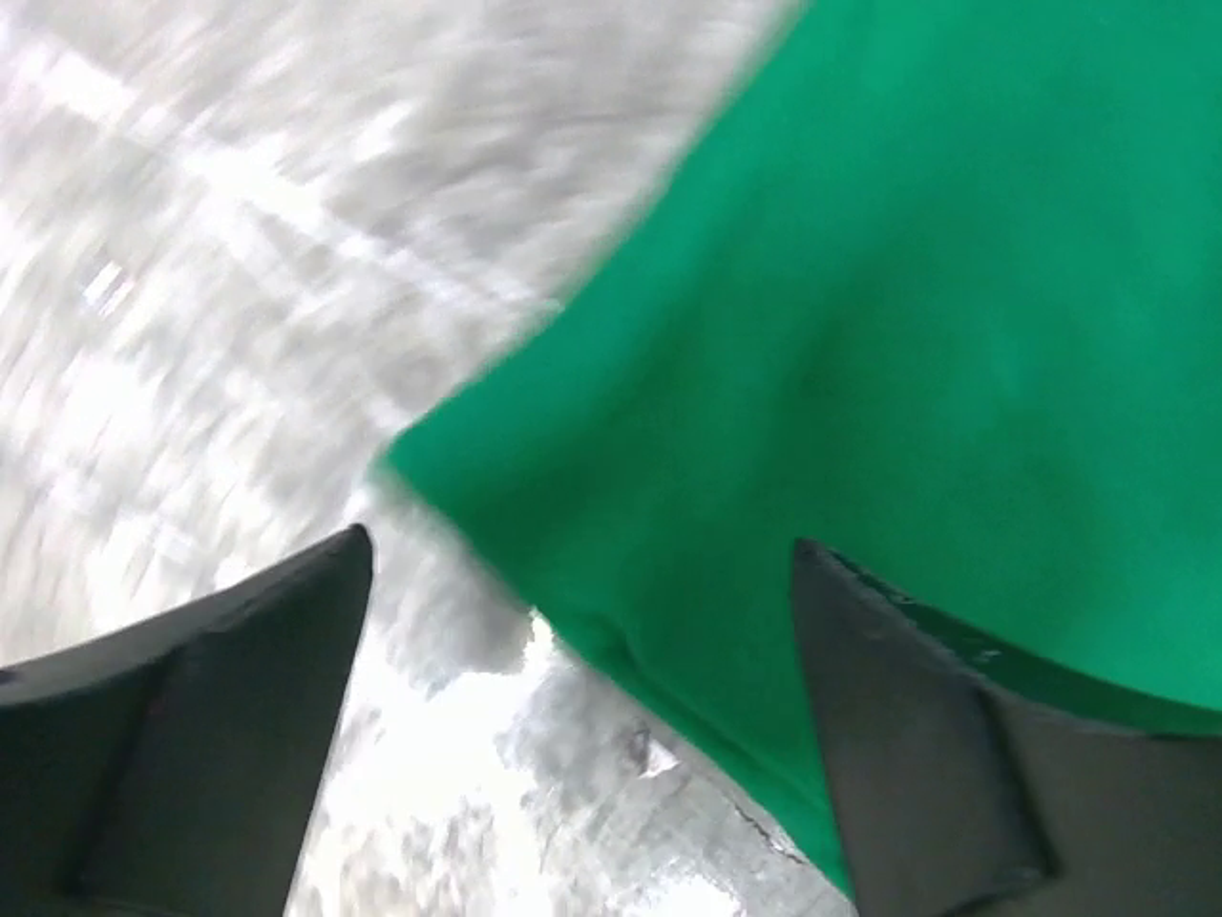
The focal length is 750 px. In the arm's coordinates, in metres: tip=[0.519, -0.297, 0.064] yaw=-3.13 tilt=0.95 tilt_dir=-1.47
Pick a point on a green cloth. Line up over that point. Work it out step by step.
Green cloth: pixel (905, 329)
Going straight down, the gripper lands at: (601, 544)
Offset right in the picture: about 0.072 m
Offset up in the picture: about 0.052 m
Picture right, in the arm's axes = (cos(yaw), sin(yaw)) = (cos(-3.13), sin(-3.13)) = (-1.000, -0.012)
Picture up, in the arm's axes = (-sin(yaw), cos(yaw)) = (0.012, -1.000)
Move = offset right * picture right + offset up * picture up = 0.072 * (-1.000, -0.012) + 0.052 * (0.012, -1.000) = (-0.071, -0.053) m
New position = tip + move = (0.519, -0.297) + (-0.071, -0.053) = (0.448, -0.350) m
Length of the move = sqrt((-0.071)^2 + (-0.053)^2) = 0.089 m
Already lined up (within 0.02 m)? 0.089 >= 0.02, so no
